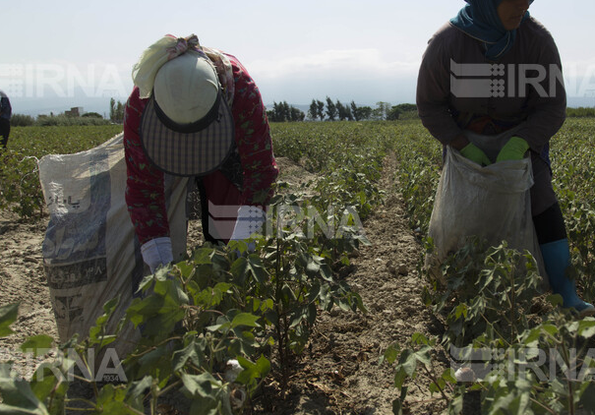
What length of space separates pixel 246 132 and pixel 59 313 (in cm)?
111

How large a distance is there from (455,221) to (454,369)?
0.66m

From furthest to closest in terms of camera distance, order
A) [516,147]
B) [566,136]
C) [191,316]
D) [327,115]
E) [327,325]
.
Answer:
[327,115] → [566,136] → [327,325] → [516,147] → [191,316]

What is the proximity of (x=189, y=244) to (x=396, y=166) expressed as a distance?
21.9ft

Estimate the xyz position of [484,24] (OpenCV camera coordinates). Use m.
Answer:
(0.82, -0.81, 2.13)

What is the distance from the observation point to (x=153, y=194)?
222 centimetres

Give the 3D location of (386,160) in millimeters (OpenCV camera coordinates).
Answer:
(2127, -1105, 11758)

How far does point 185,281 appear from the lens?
1.58 m

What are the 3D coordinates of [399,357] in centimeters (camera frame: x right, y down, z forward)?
(29, 42, 140)

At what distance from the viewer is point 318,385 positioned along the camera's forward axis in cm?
218

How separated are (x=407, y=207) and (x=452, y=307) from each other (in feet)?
7.85

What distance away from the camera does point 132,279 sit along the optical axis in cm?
237

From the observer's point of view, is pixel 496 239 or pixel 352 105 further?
pixel 352 105

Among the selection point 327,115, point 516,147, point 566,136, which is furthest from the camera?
point 327,115

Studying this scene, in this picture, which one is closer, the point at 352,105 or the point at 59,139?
the point at 59,139

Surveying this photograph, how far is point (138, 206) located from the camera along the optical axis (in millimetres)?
2198

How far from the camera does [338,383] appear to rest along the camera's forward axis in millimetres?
2196

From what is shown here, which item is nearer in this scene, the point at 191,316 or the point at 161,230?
the point at 191,316

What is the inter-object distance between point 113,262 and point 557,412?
74.4 inches

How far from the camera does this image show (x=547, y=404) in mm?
1160

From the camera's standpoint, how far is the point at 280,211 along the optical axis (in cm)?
193

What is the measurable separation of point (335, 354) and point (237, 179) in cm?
96

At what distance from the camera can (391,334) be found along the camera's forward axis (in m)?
2.53
